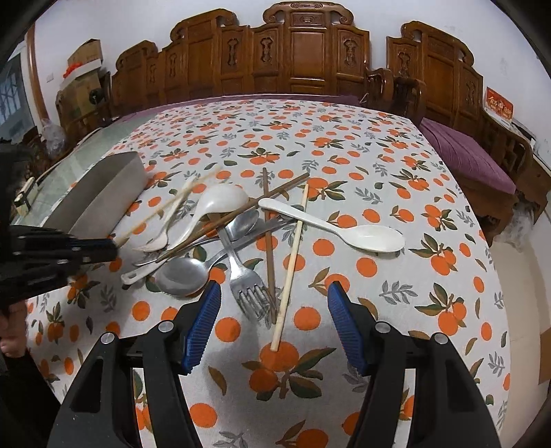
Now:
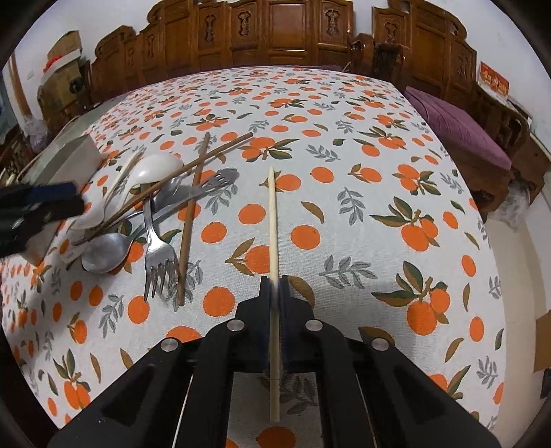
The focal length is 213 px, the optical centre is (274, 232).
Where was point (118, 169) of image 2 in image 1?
[172, 192]
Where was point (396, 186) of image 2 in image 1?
[425, 224]
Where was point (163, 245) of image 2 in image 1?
[247, 271]
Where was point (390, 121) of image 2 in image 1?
[414, 163]
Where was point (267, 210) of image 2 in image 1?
[335, 245]
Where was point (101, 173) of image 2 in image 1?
[150, 193]
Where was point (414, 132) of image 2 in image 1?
[434, 173]
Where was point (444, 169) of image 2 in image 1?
[459, 206]
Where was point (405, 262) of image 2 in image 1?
[434, 283]
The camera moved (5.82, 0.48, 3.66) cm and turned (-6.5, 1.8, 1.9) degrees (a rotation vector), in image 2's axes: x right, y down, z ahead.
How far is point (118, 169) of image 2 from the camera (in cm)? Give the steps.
Same point in image 1: (172, 192)
Lens distortion: too large to triangulate
Depth by eye ≈ 22.4 cm
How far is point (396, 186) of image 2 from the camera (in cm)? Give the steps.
Same point in image 1: (425, 224)
Lens distortion: too large to triangulate
Depth by eye ≈ 17.8 cm
